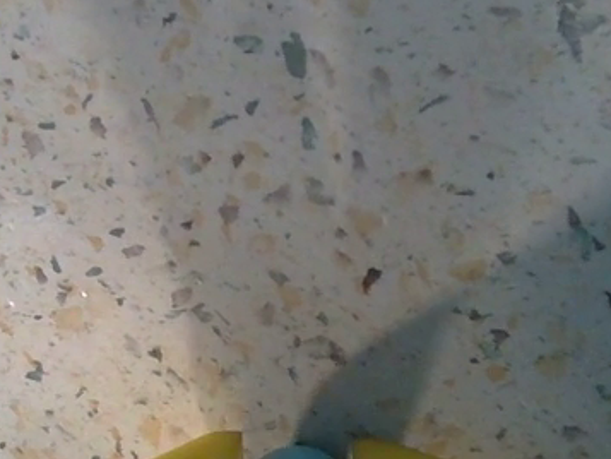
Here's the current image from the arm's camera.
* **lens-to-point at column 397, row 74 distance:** 79 mm.
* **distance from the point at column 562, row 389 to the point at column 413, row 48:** 47 mm.
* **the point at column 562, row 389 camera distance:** 87 mm.
